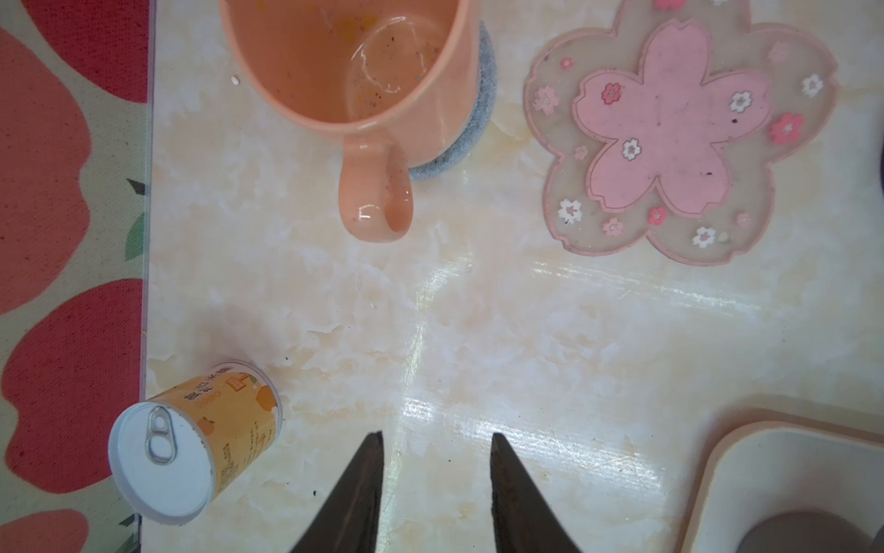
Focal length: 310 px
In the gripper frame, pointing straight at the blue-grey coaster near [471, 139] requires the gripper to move up.
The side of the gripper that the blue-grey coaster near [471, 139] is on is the right.
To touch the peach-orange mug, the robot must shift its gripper 4.2cm to the left, 10.5cm up and 15.5cm forward.
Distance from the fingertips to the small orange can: 17.4cm.
